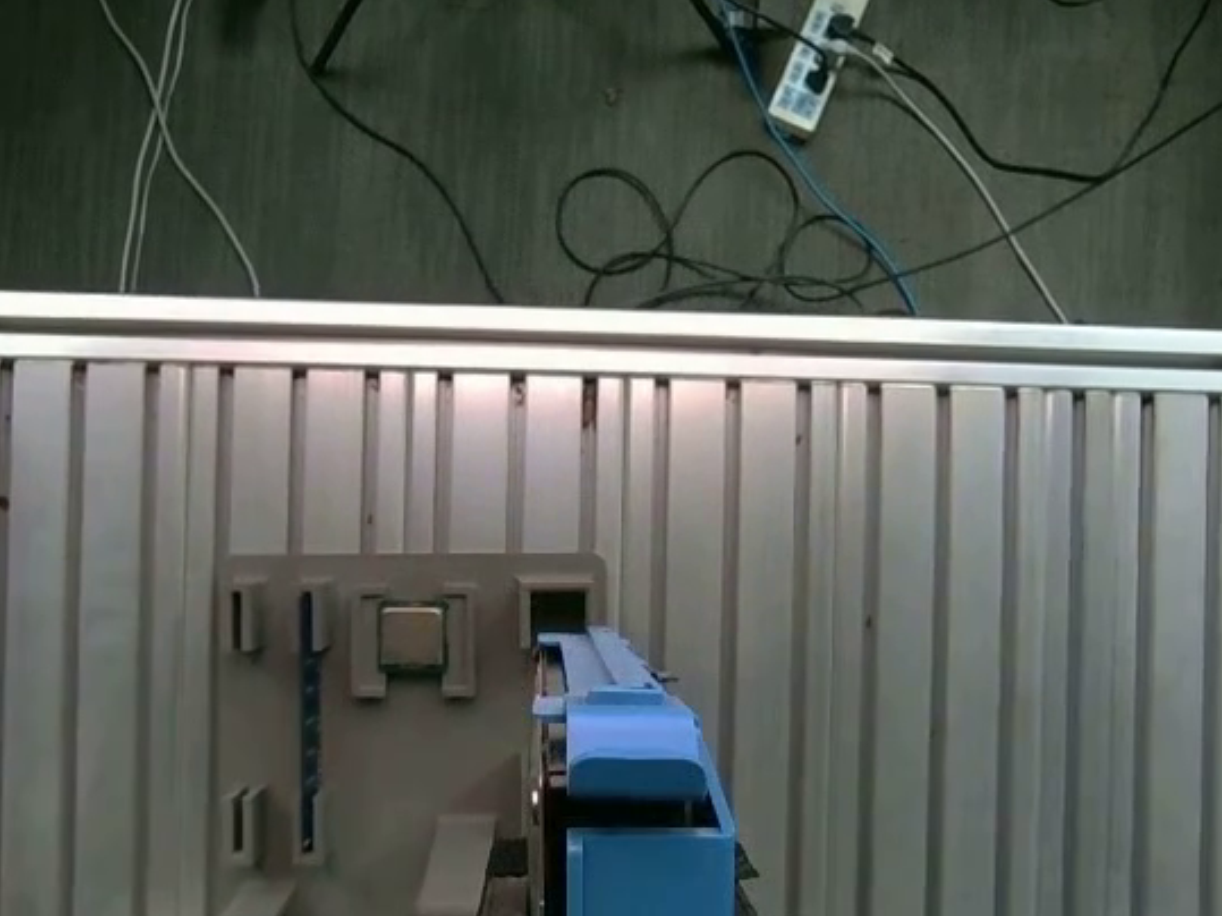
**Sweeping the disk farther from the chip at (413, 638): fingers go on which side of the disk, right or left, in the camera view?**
left

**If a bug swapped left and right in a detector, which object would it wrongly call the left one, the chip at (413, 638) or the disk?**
the disk

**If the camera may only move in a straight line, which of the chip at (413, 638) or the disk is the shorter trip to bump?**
the disk

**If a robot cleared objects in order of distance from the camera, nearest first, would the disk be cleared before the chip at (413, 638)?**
yes

